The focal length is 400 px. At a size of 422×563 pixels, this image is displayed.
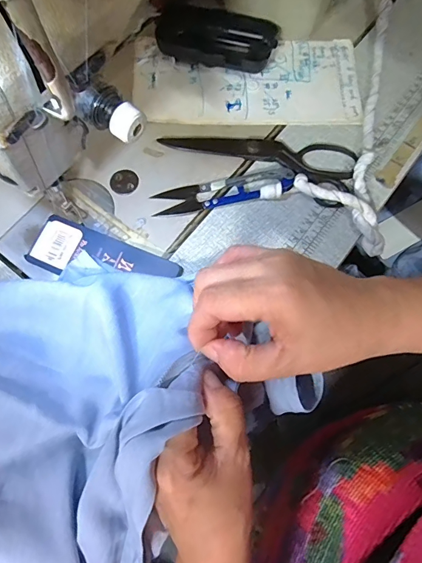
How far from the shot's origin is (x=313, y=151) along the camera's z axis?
0.364 meters

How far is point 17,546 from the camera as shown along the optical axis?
0.797 ft

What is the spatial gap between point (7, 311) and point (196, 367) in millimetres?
149

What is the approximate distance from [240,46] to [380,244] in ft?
0.757

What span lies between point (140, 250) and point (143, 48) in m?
0.214

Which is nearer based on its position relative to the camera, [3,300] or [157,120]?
[3,300]

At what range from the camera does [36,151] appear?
8.82 inches

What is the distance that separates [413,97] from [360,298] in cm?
26.5

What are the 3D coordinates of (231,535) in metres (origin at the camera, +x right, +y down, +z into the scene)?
(0.011, 0.141, 0.224)

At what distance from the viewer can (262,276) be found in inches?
8.41

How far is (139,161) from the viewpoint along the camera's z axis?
1.162ft

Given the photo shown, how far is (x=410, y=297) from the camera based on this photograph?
243mm

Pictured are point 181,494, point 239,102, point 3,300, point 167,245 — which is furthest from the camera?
point 239,102

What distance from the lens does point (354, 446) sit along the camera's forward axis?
32.5 cm

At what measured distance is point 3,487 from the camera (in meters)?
0.261

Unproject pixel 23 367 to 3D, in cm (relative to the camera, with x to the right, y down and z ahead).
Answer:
(-12.9, 6.0, 27.5)

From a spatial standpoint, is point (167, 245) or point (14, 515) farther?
point (167, 245)

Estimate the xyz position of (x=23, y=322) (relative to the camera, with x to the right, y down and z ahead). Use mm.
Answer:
(-136, 30, 289)

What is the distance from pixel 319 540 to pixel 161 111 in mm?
372

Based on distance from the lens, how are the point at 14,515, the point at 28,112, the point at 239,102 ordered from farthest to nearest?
the point at 239,102
the point at 14,515
the point at 28,112

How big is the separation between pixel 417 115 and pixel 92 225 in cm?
31.5

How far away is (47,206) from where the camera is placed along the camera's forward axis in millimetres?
335

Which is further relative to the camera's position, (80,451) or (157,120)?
(157,120)
